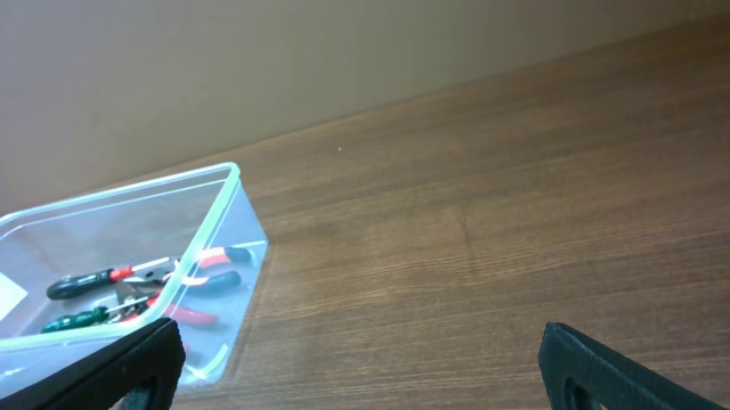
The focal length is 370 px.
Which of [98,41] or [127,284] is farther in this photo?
[98,41]

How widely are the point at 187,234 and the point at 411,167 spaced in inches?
10.55

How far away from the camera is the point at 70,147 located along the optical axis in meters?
0.641

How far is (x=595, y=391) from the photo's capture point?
0.073 meters

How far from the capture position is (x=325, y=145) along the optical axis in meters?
0.556

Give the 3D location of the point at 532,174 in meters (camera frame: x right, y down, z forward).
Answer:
(0.174, -0.030, 0.375)

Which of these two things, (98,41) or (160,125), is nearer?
(98,41)

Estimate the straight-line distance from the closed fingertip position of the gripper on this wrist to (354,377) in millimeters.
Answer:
187

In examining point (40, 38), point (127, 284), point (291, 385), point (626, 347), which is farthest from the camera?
point (40, 38)

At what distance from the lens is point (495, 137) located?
44.6 cm

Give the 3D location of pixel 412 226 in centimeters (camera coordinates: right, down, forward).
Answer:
(5.0, 2.2, 36.5)

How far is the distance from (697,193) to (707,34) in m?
0.352

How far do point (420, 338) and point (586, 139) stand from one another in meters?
0.290

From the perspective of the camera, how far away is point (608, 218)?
0.306 m

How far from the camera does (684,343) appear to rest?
0.219 m

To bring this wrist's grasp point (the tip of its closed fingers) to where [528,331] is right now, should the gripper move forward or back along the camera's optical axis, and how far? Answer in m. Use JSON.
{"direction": "forward", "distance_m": 0.155}

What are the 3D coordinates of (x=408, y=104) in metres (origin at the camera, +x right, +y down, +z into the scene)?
(0.075, -0.158, 0.587)

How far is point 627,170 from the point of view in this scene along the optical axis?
1.121 feet

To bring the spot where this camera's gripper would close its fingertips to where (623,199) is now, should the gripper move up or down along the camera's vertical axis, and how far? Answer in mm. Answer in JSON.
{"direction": "up", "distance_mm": 38}

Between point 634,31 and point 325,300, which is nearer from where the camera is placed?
point 325,300

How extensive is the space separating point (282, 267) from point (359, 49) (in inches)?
14.07

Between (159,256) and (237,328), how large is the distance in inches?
7.40

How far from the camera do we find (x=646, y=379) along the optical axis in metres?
0.064

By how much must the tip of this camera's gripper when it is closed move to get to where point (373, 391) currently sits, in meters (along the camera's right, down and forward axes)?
(0.008, 0.092, 0.153)

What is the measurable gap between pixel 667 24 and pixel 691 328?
0.532m

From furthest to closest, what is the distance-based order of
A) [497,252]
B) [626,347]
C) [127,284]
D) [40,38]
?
[40,38] > [127,284] > [497,252] > [626,347]

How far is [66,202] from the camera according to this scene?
1.321ft
